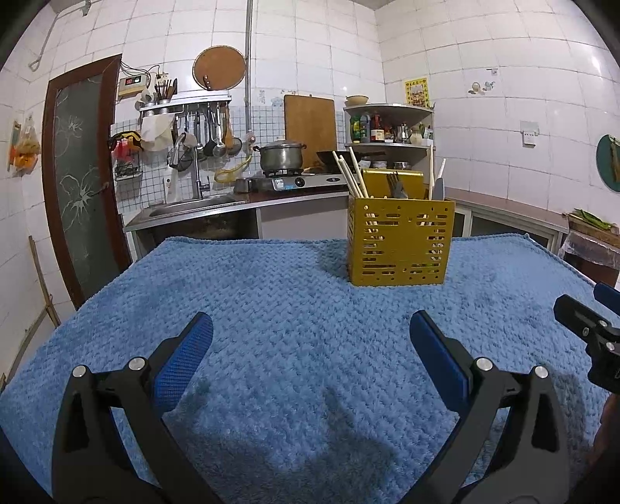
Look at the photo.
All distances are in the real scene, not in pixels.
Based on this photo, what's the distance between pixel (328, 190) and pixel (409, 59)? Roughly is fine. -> 161 cm.
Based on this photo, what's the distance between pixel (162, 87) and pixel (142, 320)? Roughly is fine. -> 147 cm.
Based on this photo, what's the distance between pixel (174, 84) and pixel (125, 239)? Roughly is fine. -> 105 cm.
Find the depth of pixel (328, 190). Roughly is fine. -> 124 cm.
